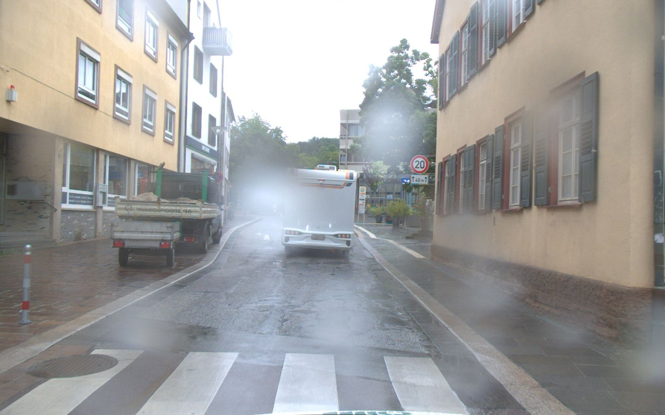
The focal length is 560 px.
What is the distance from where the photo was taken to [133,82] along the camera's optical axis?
23109 millimetres

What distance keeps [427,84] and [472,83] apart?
10947mm

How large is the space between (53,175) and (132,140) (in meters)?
6.31

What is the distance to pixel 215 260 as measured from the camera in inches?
593

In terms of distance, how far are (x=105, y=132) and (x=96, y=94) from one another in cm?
139

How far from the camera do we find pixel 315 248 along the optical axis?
17058 millimetres

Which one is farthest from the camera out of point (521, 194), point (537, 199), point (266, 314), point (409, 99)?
point (409, 99)

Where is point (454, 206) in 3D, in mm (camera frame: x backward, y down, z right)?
(-14924, 62, 3106)

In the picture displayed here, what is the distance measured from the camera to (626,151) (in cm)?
635

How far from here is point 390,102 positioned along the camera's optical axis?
25.1 meters

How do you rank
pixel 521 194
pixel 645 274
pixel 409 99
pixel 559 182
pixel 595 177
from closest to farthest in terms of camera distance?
pixel 645 274 < pixel 595 177 < pixel 559 182 < pixel 521 194 < pixel 409 99

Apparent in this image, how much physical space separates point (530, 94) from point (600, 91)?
2530 mm

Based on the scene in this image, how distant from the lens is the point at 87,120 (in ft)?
62.5

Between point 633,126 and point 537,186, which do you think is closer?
point 633,126

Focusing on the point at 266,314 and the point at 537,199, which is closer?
the point at 266,314

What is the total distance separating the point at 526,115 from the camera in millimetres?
9414

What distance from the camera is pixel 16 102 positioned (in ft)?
47.7

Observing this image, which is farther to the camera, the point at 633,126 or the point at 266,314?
the point at 266,314

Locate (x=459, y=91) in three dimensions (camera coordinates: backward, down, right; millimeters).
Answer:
(-14578, -2802, 3164)

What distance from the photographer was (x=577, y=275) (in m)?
7.38

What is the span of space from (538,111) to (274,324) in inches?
206

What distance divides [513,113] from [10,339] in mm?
8554

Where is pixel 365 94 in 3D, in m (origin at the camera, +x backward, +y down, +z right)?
(-24.94, -4.65, 1.21)
